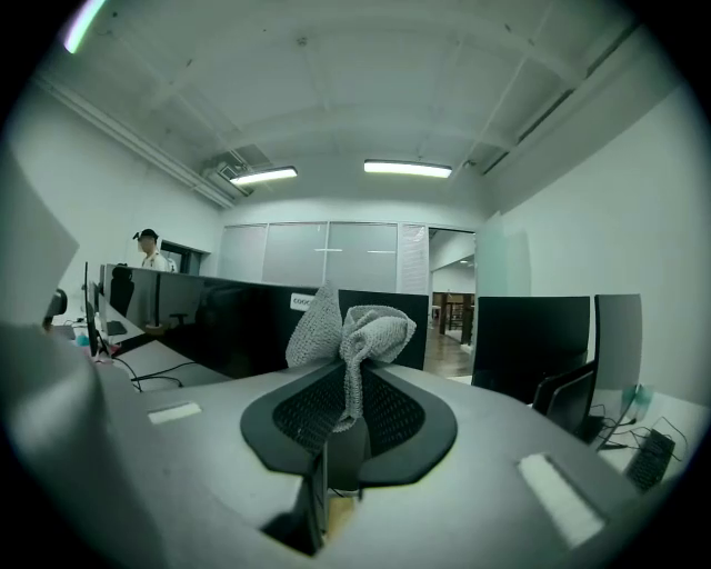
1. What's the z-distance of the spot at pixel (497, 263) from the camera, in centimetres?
~192.7 centimetres
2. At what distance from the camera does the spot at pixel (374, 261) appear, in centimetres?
~262.9 centimetres
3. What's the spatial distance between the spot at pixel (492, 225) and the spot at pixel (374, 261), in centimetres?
~188.4 centimetres
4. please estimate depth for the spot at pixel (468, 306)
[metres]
~2.739 metres
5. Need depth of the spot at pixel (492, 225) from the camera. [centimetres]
~197.8 centimetres
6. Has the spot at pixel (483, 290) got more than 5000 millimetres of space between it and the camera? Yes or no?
no
